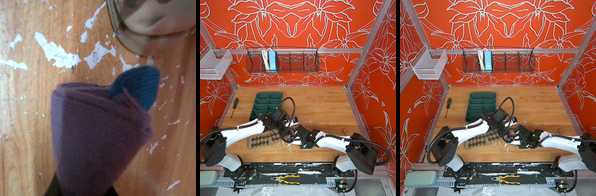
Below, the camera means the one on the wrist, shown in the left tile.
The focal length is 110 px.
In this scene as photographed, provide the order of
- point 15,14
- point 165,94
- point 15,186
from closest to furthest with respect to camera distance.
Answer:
point 15,14
point 15,186
point 165,94

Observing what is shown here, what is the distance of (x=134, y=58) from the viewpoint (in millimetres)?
118

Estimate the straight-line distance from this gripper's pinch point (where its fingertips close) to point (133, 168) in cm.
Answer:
8.9

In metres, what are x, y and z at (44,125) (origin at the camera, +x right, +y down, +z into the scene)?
(-0.046, 0.022, 0.089)

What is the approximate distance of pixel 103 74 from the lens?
10.5 centimetres

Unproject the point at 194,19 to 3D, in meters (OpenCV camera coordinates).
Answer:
(0.075, -0.059, 0.099)

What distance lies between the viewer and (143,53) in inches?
4.51

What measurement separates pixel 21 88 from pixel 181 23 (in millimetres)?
133

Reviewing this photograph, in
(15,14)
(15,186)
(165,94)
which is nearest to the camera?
(15,14)

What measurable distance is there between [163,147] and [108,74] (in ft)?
0.43

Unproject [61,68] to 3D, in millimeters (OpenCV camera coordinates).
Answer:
(-30, -23, 87)

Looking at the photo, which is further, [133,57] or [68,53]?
[133,57]

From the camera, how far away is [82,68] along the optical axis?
9.5 centimetres

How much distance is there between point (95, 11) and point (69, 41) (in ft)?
0.11

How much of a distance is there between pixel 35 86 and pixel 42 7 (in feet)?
0.18

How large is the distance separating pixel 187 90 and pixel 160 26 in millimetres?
113

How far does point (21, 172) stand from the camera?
8.7 cm

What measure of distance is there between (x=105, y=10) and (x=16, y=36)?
2.94 inches

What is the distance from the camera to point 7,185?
84 millimetres

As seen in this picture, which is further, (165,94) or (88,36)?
(165,94)

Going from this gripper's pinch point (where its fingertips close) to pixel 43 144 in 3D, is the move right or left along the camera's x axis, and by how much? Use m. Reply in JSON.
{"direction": "left", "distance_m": 0.032}

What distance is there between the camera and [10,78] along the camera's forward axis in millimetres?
72

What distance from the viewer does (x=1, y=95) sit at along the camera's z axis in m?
0.07

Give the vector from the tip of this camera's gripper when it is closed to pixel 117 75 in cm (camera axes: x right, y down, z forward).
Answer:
(3.5, -6.9, 1.8)

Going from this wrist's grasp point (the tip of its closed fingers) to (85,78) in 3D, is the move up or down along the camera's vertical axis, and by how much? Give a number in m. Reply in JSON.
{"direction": "up", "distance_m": 0.065}

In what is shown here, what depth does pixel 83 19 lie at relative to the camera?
3.45 inches

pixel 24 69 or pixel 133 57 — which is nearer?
pixel 24 69
